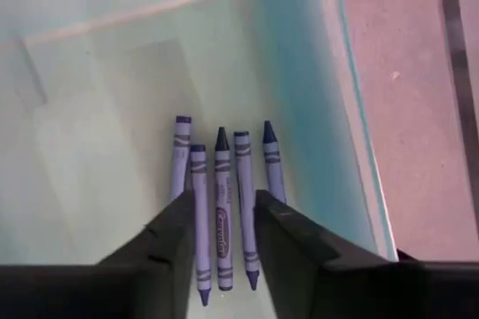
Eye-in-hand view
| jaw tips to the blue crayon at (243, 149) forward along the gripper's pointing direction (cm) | 5.3 |
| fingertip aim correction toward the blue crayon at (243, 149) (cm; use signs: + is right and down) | +1.1, -0.4 |
